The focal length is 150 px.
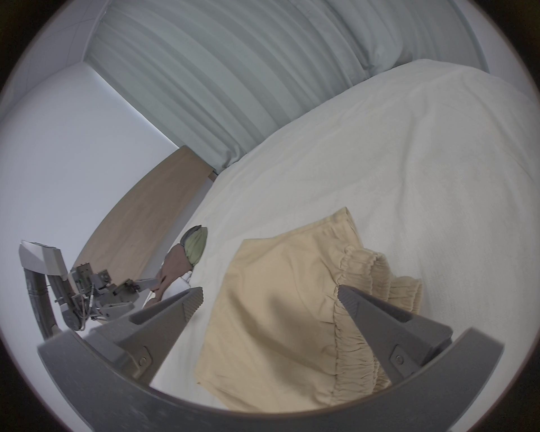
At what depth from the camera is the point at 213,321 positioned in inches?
7.18

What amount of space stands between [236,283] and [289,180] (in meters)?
0.276

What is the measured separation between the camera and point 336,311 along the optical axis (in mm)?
118

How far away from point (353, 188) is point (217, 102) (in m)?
1.234

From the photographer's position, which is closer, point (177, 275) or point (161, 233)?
point (177, 275)

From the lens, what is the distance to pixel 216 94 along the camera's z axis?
873 millimetres

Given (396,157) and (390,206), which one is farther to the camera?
(396,157)

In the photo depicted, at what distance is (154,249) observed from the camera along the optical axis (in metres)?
0.780

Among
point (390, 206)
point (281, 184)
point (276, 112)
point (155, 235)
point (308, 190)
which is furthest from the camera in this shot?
point (276, 112)

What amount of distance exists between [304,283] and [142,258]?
1.006 meters

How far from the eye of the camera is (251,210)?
1.332ft

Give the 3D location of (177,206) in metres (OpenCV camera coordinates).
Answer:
(-0.705, -0.084, 1.011)

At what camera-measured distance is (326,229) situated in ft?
0.601

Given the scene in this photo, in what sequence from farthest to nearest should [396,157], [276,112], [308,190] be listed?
[276,112]
[308,190]
[396,157]

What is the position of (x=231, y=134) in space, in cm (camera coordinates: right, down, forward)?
(-31.5, -69.3, 110.6)

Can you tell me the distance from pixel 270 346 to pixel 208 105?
1.384m

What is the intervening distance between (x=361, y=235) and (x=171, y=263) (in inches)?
24.32

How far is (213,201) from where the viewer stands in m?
0.818

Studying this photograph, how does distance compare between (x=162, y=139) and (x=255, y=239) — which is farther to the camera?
(x=162, y=139)

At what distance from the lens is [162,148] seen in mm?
1081

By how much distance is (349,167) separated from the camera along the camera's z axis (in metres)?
0.247

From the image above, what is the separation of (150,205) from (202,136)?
28.67 inches

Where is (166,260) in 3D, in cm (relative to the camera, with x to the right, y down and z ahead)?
(-44.3, 18.8, 53.8)
